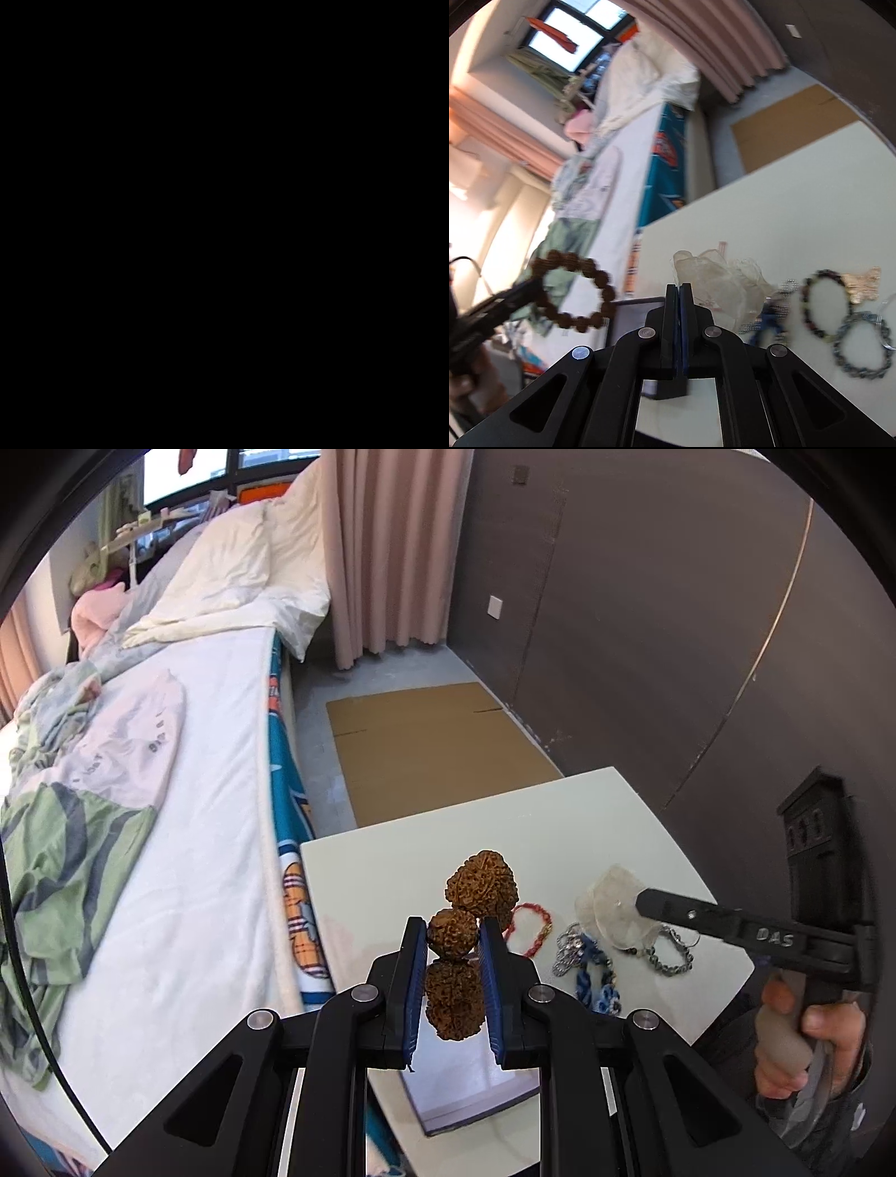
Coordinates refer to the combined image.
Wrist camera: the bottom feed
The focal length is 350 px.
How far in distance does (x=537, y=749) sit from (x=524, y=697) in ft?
0.69

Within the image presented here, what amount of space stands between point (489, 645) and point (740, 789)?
114.0cm

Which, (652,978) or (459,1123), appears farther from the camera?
(652,978)

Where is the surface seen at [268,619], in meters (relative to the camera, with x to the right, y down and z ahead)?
(-0.512, -0.617, 0.726)

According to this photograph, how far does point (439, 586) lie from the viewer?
1292mm

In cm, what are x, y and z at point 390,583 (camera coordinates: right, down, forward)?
(-26.6, -112.0, 119.6)

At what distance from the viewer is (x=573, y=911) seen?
1.086ft

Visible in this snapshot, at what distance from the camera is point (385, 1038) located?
2.61 inches

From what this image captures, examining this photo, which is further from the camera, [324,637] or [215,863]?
[324,637]

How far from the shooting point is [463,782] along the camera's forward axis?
1.06 meters

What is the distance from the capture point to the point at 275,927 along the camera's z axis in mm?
279

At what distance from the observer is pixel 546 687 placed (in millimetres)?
1079

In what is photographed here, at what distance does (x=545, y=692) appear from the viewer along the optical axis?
1.09 m

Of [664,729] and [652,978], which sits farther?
[664,729]

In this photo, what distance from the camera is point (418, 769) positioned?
3.517ft

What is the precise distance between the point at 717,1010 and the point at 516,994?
0.36m

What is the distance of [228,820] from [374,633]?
53.90 inches
